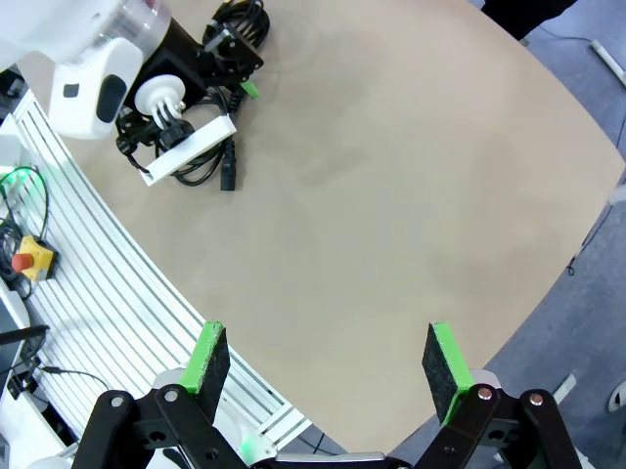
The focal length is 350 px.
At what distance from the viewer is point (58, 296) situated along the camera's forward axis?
0.64 meters

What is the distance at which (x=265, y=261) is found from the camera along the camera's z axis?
17.20 inches

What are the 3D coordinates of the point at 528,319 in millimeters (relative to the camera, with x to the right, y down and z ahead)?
(871, 307, 1237)

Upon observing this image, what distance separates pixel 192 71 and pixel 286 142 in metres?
0.20

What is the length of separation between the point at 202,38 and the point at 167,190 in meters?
0.22

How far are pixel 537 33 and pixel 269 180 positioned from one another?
64.81 inches

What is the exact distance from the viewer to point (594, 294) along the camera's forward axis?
1198 millimetres

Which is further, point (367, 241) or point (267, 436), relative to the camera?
point (267, 436)

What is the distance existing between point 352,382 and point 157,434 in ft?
1.20

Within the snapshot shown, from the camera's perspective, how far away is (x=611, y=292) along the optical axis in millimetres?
1184

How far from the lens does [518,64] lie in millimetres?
404

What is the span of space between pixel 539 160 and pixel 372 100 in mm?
241

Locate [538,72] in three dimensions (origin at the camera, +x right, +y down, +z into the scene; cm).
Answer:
(32.7, -25.0, 40.0)

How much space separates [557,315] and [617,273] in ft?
1.32

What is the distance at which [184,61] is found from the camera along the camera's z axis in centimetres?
23.7

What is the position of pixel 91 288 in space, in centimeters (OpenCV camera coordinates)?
(-45.5, 9.1, 62.7)

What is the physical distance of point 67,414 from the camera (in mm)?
638

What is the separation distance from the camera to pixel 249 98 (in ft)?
1.45

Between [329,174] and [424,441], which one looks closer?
[329,174]

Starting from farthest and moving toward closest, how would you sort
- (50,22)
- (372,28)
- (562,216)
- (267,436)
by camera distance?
(267,436), (372,28), (562,216), (50,22)

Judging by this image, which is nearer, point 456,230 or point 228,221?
point 456,230

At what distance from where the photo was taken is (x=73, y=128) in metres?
0.19

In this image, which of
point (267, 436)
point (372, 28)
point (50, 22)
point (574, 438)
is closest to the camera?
point (50, 22)
